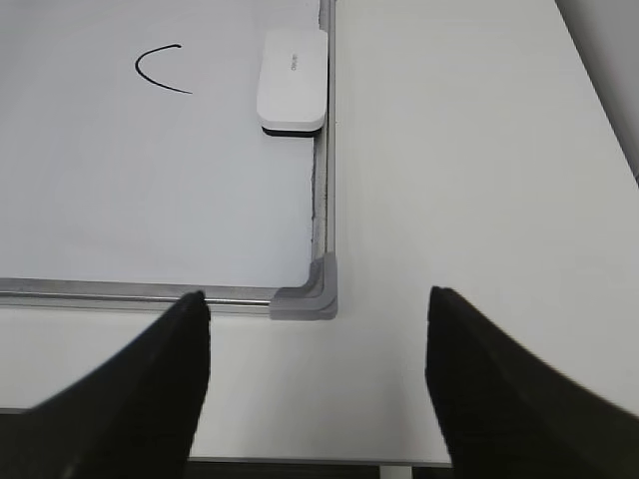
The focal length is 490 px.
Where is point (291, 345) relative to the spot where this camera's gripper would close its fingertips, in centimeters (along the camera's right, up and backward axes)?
(-1.9, -5.8, -20.5)

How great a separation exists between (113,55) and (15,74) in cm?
9.0

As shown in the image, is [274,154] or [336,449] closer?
[336,449]

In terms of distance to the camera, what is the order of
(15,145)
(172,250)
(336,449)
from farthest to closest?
(15,145), (172,250), (336,449)

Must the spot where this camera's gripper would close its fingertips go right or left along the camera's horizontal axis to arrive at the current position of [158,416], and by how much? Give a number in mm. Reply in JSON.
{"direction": "left", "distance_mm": 27}

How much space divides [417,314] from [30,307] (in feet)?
0.866

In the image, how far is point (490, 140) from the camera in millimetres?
443

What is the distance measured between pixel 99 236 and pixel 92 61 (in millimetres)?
214

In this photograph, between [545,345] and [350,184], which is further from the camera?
[350,184]

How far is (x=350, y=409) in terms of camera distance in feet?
0.996

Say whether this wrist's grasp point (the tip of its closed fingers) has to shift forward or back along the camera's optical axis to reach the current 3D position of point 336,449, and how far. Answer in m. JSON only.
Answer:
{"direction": "forward", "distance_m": 0.169}

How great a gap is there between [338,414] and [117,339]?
153 mm

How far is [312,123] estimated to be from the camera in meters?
0.419

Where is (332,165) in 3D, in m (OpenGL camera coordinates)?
(0.009, 0.047, -0.415)

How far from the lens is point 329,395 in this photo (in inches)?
12.13

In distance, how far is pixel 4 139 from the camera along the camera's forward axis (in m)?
0.418

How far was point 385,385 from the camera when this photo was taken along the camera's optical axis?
0.313 m

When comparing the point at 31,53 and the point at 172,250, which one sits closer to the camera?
the point at 172,250

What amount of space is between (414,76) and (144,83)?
0.861ft

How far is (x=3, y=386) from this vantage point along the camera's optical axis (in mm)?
305

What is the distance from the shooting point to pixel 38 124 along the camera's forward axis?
1.410 feet

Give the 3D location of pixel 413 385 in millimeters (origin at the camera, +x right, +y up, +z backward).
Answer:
(59, -105, -313)

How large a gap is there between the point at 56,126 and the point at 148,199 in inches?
4.81

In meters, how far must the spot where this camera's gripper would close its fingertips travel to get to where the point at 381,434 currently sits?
0.206

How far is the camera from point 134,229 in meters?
0.369

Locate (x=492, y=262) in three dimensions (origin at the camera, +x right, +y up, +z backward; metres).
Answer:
(0.128, -0.031, -0.369)

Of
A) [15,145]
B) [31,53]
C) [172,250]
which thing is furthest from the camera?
[31,53]
